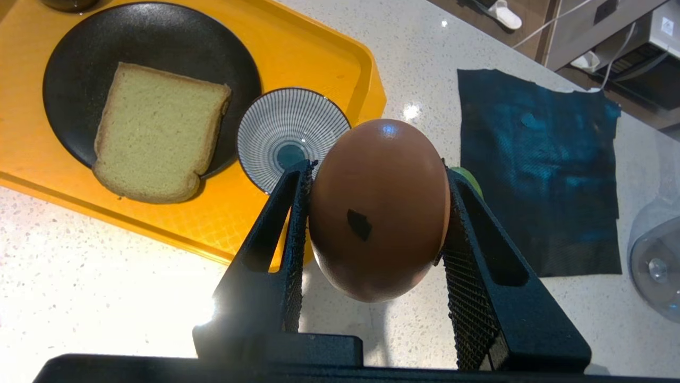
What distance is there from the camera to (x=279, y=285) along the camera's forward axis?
0.074m

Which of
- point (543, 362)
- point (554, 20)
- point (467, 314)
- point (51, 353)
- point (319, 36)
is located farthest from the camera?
point (554, 20)

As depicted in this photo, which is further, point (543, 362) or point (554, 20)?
point (554, 20)

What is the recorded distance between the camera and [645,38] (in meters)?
1.477

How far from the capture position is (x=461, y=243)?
0.088m

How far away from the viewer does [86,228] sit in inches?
12.88

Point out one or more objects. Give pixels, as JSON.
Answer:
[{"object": "egg", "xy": [379, 209]}]

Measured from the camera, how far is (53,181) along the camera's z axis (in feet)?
1.061

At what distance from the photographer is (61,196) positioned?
0.322m

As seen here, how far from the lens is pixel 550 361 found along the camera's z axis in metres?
0.062

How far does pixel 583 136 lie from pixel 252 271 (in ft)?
1.872

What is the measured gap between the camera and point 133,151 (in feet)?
1.055

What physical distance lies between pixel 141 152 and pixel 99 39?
0.430 feet

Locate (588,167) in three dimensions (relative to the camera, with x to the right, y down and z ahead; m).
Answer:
(0.357, -0.035, 0.488)

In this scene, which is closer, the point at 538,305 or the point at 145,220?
the point at 538,305

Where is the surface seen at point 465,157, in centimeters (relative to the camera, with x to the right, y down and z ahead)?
(16.3, -4.5, 44.6)

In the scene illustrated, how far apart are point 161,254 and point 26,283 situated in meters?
0.112

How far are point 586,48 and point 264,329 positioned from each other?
1728mm
